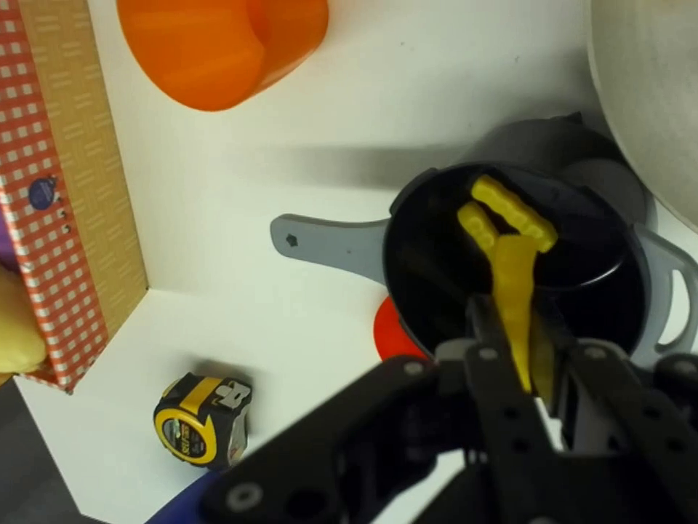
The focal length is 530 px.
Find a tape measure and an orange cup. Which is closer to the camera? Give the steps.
Tape measure: at (202, 421), depth ≈ 41.0 cm
Orange cup: at (225, 50), depth ≈ 28.2 cm
Depths: 28.2 < 41.0
Answer: orange cup
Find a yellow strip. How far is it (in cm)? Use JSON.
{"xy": [512, 272], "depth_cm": 17.7}
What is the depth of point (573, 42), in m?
0.250
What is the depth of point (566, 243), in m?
0.285
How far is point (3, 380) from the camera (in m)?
0.364
